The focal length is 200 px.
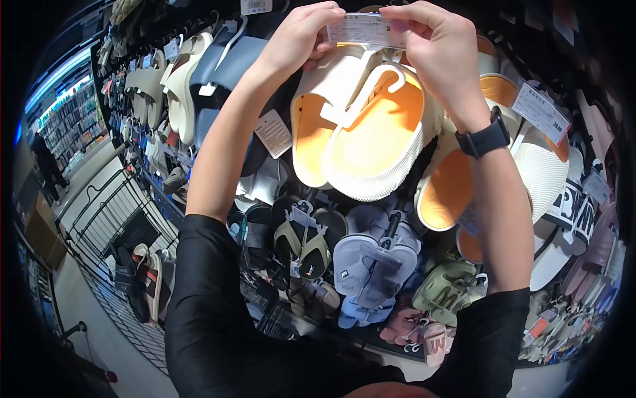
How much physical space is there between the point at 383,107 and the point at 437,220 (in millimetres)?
201

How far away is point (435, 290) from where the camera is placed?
41.8 centimetres

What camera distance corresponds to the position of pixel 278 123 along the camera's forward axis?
287 mm

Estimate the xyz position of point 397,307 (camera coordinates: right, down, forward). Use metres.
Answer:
(0.304, 0.464, 0.695)

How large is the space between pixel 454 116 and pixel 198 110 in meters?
0.425

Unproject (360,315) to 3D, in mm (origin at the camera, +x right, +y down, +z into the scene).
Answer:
(145, 470, 672)

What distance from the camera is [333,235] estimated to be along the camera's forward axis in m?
0.520

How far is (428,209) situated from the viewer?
305mm

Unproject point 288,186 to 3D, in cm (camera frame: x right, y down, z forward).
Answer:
(-10.3, -2.3, 59.2)

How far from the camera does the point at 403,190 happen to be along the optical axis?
1.528ft

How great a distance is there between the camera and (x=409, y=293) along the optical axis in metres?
0.702

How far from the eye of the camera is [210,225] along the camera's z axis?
9.58 inches

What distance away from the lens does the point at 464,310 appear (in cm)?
23.0

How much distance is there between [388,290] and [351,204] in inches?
10.38

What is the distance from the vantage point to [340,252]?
492 mm
